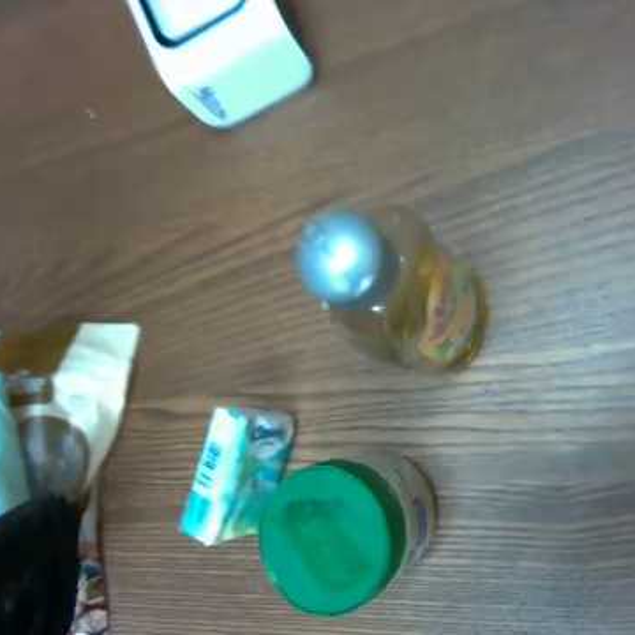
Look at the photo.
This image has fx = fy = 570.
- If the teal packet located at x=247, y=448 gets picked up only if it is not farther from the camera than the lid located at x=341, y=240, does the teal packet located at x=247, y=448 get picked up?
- no
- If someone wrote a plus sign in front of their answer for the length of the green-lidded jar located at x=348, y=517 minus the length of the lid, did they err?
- no
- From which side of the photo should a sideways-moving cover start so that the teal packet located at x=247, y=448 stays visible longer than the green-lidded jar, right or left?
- right
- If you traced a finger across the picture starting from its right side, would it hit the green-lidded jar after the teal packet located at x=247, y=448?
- no
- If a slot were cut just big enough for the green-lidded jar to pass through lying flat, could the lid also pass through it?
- yes
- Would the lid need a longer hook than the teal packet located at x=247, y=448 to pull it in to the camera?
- no
